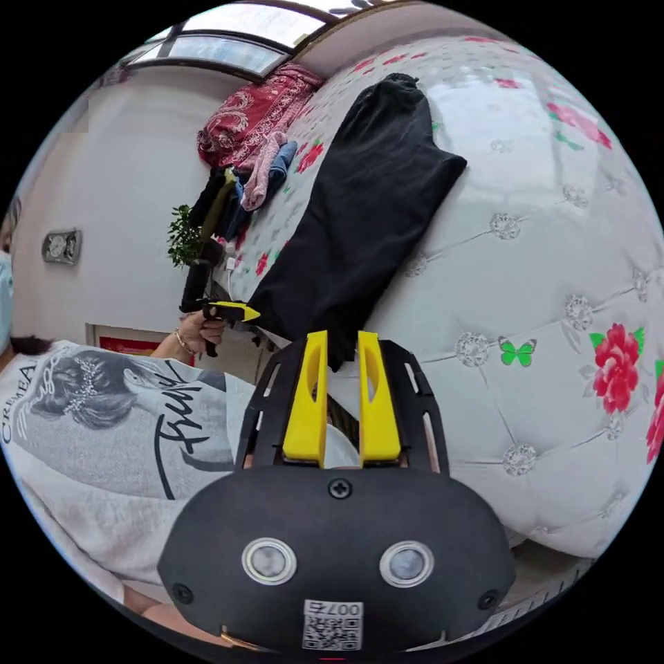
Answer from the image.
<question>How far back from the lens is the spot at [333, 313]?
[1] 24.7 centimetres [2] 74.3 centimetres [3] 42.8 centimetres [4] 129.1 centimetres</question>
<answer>[1]</answer>
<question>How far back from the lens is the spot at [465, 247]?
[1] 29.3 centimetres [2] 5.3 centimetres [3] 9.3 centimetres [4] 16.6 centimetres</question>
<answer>[4]</answer>
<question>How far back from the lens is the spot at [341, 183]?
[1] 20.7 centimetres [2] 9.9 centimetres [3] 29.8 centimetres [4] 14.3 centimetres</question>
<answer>[3]</answer>
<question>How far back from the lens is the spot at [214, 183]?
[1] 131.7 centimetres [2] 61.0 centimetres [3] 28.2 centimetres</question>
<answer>[2]</answer>
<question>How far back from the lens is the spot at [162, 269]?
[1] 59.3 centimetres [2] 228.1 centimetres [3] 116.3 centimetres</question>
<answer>[3]</answer>
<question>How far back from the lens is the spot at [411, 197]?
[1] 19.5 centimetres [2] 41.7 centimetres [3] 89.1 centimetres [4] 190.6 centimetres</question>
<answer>[1]</answer>
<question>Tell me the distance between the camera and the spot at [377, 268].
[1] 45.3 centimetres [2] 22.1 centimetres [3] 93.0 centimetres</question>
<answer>[2]</answer>
